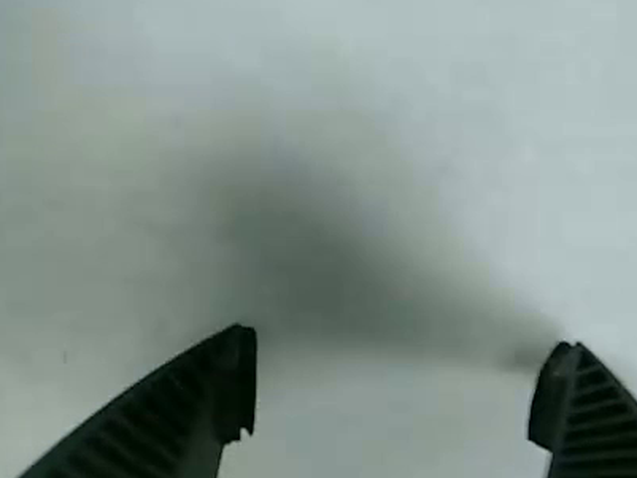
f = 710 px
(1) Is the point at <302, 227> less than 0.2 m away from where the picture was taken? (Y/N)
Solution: Y
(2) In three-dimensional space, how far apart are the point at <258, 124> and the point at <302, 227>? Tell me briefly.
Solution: Roughly 0.021 m.
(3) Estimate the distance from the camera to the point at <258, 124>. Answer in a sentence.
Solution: It's about 0.119 m away.
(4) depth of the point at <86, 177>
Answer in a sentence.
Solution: It's roughly 0.126 m from the lens.
